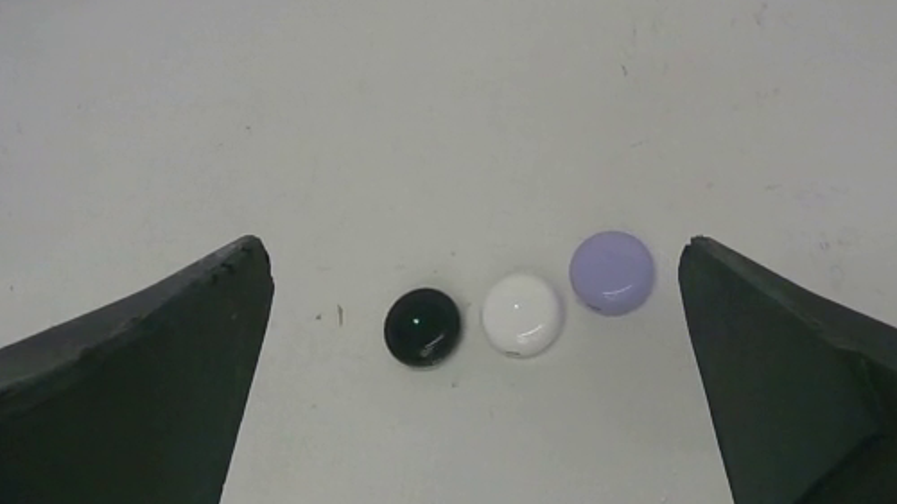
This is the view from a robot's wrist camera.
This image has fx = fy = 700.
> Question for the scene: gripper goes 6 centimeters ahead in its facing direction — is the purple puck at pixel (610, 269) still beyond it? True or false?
True
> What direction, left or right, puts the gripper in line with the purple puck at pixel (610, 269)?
That's right.
